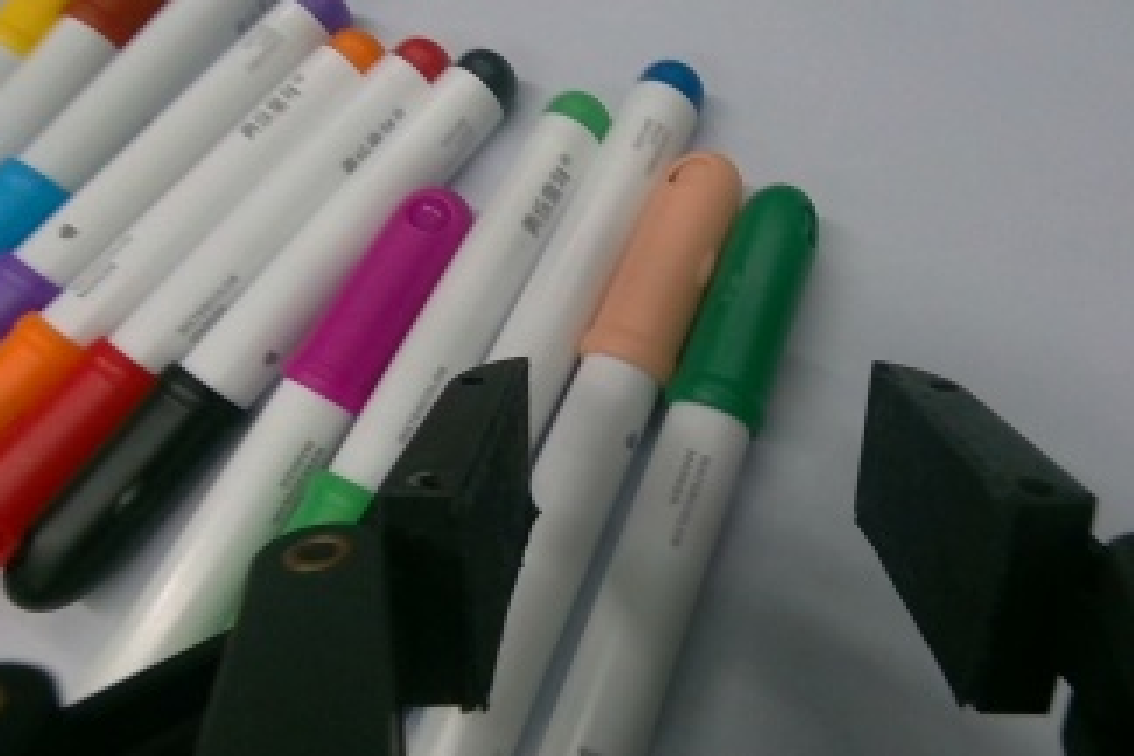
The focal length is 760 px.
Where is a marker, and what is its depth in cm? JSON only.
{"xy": [593, 743], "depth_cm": 10.9}
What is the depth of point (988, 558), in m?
0.07
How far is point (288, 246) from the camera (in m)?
0.15
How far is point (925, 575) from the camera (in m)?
0.08
